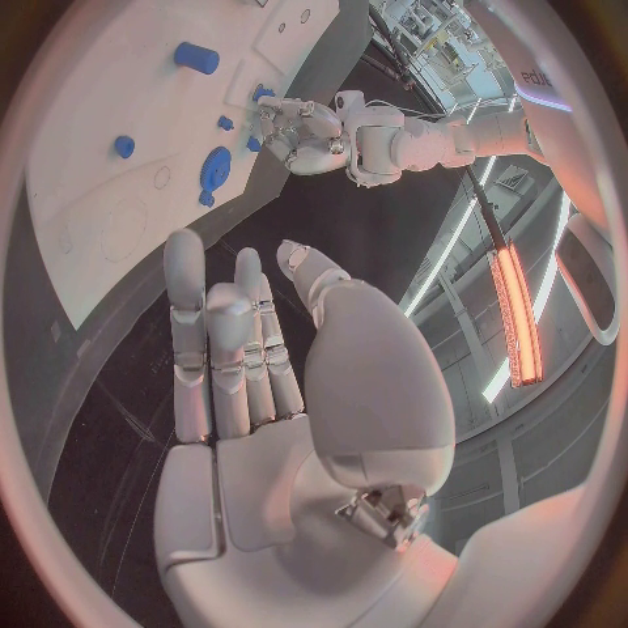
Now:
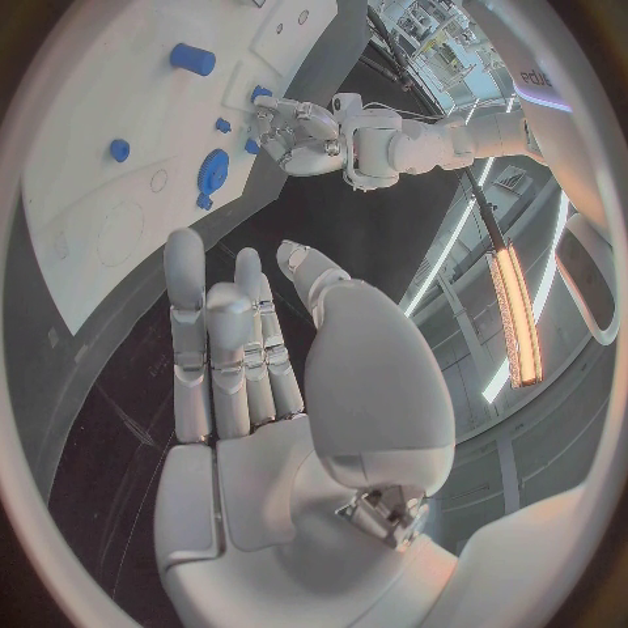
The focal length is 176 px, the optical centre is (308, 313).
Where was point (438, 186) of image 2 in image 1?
[440, 185]
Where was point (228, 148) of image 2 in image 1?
[230, 146]
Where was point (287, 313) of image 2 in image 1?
[287, 312]
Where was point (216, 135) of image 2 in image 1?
[219, 133]
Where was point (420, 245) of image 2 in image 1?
[421, 244]
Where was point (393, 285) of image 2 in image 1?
[393, 285]
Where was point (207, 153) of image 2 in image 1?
[209, 151]
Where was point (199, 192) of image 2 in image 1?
[201, 190]
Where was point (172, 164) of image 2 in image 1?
[175, 161]
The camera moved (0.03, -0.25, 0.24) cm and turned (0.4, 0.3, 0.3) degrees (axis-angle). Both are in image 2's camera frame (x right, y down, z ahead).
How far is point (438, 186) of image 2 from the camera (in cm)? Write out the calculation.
Match in image 1: (440, 185)
Lens distortion: too large to triangulate
Depth by eye ≈ 99.9 cm
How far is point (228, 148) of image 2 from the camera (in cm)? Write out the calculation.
Match in image 1: (230, 146)
Lens distortion: too large to triangulate
Depth by eye ≈ 21.7 cm
